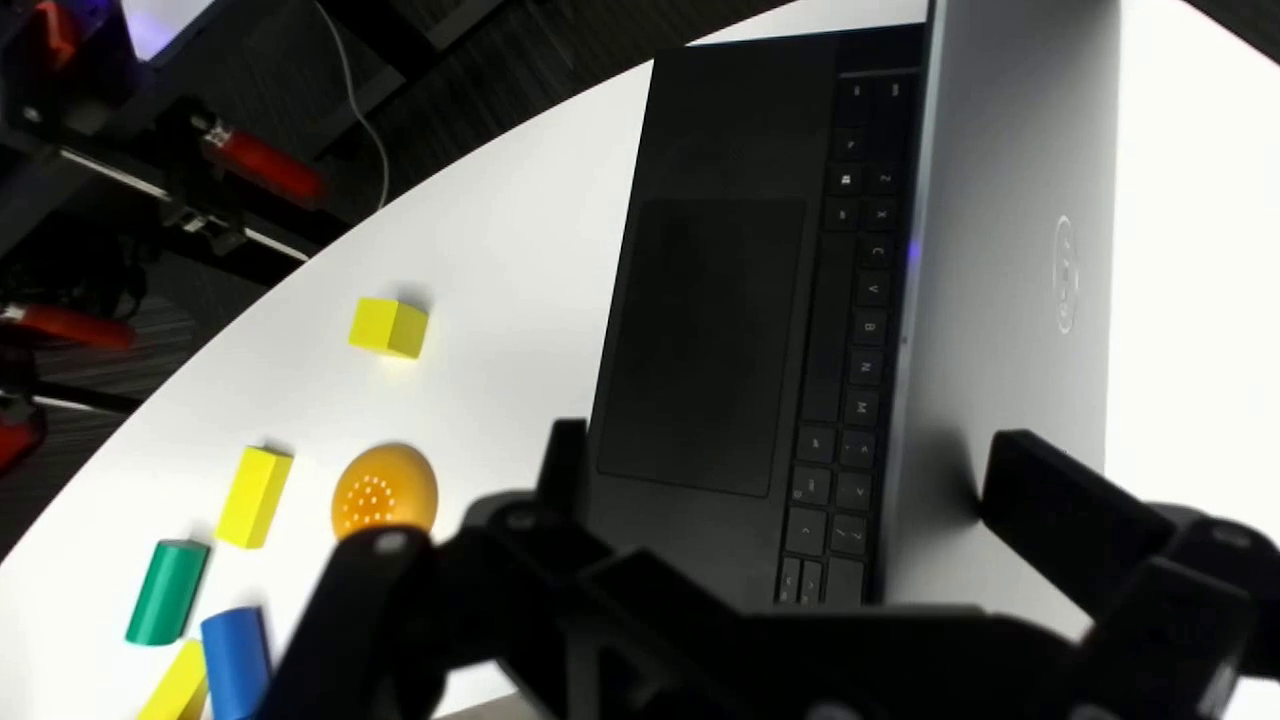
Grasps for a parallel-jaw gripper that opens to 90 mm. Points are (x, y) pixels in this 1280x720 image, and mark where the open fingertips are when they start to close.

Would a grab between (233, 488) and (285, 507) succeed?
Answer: Yes

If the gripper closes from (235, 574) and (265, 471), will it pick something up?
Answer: No

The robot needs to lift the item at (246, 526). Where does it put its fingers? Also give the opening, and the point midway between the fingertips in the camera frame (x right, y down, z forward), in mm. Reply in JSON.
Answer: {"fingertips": [[225, 555], [270, 432]], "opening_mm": 80, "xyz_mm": [-253, 84, 468]}

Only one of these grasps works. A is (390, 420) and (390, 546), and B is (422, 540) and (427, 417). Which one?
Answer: A

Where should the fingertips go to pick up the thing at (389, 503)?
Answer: [[380, 547], [388, 422]]

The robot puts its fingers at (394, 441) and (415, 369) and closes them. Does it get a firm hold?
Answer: No

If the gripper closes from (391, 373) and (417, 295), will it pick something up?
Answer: Yes

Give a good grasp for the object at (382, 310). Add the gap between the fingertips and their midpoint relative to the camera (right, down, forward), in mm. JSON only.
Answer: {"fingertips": [[384, 367], [406, 298]], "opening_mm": 44, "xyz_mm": [-153, -18, 450]}

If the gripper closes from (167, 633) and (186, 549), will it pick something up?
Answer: No

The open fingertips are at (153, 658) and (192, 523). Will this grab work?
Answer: Yes

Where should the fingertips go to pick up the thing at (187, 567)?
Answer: [[161, 656], [192, 528]]

